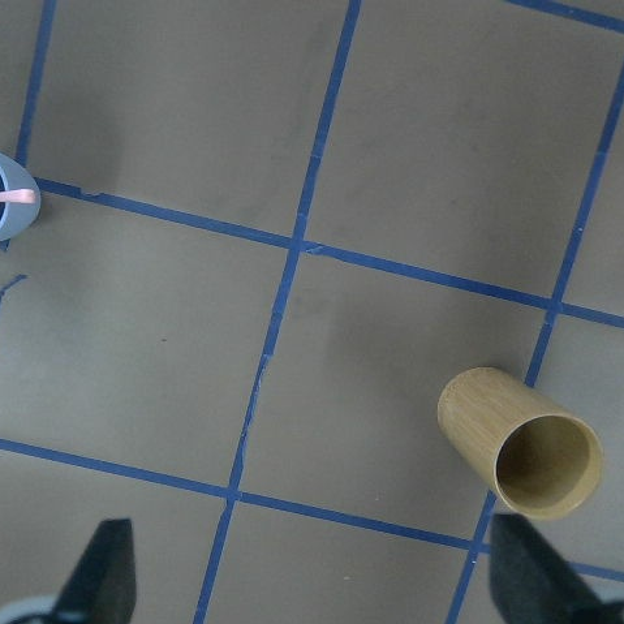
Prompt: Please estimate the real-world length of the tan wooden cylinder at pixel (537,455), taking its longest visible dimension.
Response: That's around 138 millimetres.

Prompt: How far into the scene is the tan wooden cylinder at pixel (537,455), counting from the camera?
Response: Close to 477 millimetres.

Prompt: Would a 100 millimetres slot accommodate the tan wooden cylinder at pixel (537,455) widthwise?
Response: Yes.

